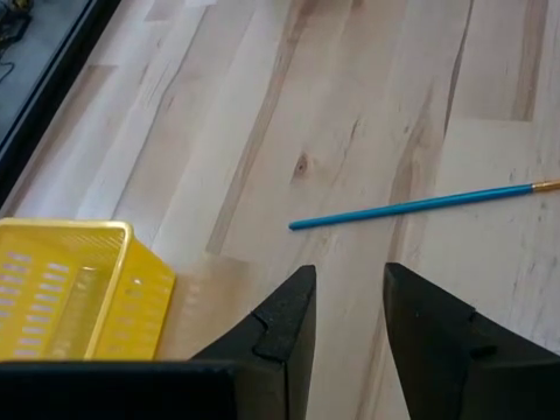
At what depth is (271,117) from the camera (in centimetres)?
27.2

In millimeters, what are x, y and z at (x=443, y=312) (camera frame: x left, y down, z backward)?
(-32, 20, -71)

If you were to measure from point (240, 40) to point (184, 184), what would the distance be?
0.440ft

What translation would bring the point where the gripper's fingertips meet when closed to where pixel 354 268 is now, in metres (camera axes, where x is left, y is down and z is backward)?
(-0.020, 0.012, -0.096)

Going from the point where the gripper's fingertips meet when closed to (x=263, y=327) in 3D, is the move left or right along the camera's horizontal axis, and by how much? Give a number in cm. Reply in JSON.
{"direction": "left", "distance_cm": 2.3}

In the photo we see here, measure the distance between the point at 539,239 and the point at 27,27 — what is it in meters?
3.288

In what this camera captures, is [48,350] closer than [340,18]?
Yes

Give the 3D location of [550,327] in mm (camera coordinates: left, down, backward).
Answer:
(-120, 52, -155)

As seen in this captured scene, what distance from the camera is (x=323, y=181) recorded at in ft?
0.765

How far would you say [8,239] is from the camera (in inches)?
9.75

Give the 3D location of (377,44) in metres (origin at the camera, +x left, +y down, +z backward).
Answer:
(-0.068, -0.115, -0.258)

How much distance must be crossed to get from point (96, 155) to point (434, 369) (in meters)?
0.332

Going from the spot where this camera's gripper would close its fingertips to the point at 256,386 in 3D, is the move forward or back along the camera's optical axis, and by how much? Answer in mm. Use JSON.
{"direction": "back", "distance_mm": 66}

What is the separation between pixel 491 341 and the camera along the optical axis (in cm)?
5.9

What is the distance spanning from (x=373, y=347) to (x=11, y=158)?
0.355 m

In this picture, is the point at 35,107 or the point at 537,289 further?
the point at 35,107

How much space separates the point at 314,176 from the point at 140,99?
7.53 inches

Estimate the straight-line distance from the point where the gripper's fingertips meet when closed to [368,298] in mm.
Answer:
94

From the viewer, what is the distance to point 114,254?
24.2 cm

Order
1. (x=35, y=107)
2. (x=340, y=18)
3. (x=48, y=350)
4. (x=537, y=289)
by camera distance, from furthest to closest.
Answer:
(x=35, y=107) > (x=340, y=18) > (x=48, y=350) > (x=537, y=289)

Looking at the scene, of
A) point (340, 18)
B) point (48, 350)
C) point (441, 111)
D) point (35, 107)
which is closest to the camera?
point (441, 111)

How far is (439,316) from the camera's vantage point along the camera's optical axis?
69 mm

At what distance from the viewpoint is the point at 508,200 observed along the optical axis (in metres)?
0.183

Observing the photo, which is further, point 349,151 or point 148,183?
point 148,183

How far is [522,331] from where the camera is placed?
0.524ft

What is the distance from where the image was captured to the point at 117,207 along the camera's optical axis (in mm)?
298

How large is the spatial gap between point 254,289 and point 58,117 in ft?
0.934
